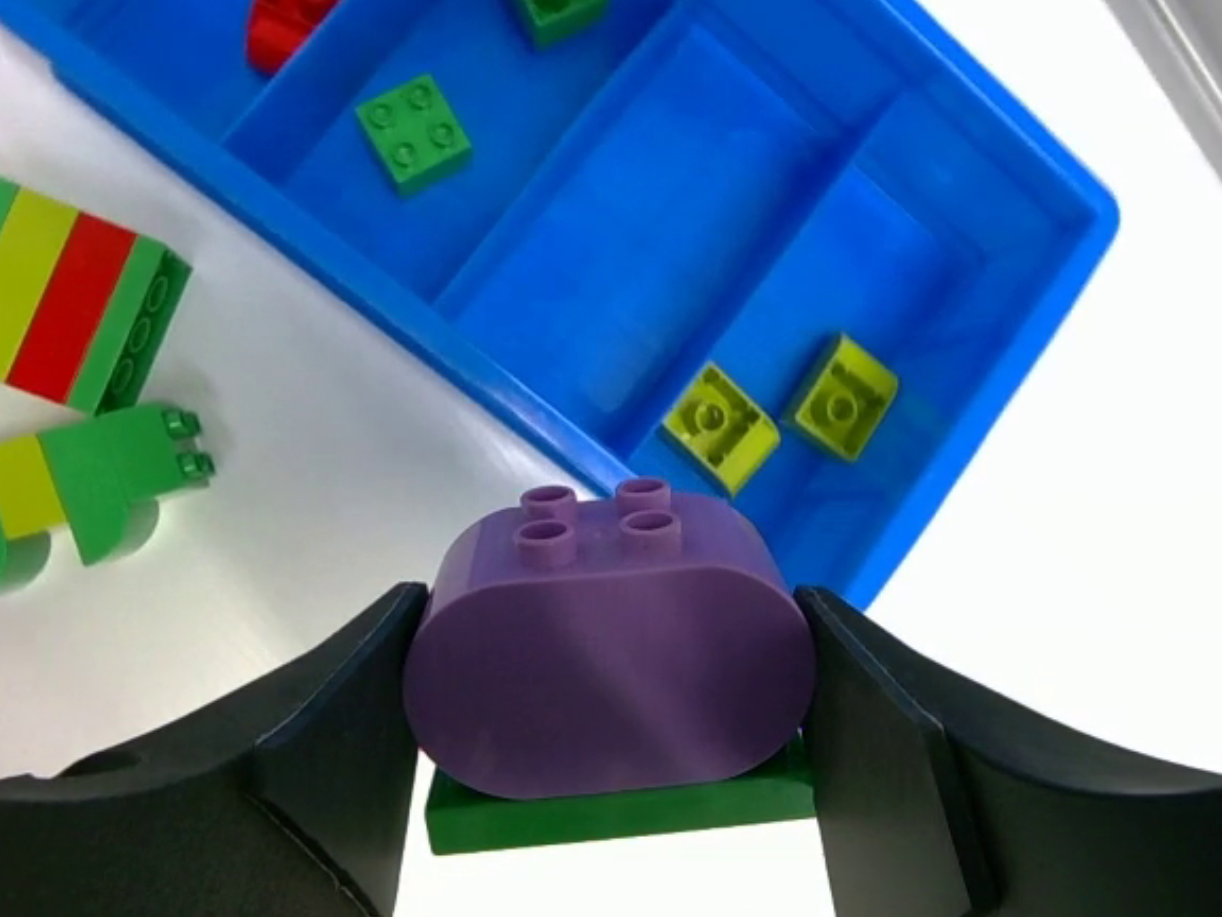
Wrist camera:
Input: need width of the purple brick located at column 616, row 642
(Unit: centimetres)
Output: about 5.7 centimetres
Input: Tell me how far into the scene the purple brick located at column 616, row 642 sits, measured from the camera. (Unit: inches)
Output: about 4.7 inches
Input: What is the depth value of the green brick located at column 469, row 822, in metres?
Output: about 0.128 metres
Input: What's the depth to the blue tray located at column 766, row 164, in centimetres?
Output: about 35.5 centimetres
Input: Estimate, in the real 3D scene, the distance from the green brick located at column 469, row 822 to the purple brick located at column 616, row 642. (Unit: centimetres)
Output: about 3.8 centimetres
